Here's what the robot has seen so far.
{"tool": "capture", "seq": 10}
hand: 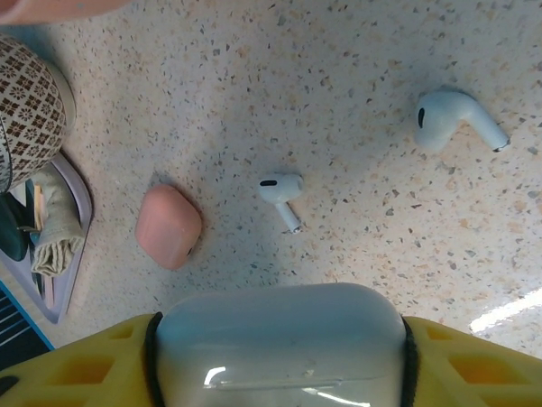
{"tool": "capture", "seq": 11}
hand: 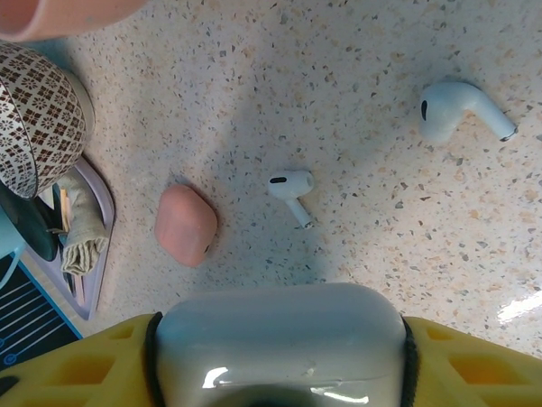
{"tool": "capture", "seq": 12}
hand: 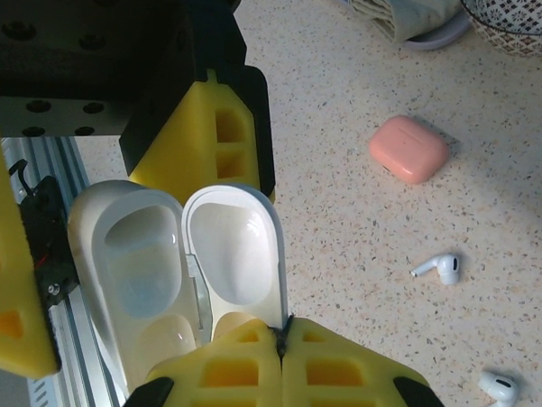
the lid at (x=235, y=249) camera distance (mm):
85
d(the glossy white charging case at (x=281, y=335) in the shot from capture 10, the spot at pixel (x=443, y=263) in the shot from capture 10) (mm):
107
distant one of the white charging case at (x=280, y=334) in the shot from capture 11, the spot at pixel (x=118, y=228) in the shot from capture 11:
spot at pixel (x=118, y=228) in the shot from capture 11
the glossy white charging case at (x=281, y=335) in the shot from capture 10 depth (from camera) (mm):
72
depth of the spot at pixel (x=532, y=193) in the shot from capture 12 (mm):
247
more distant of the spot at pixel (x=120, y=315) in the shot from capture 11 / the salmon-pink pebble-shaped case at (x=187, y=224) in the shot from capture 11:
spot at pixel (x=120, y=315) in the shot from capture 11
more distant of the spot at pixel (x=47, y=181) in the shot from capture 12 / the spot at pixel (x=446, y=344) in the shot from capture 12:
spot at pixel (x=47, y=181) in the shot from capture 12
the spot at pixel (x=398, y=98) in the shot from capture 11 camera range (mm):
137
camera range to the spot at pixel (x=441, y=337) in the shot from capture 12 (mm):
244
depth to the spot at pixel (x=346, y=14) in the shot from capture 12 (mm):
382
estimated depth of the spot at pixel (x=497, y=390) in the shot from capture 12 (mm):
209
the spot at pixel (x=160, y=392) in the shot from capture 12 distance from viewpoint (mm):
57
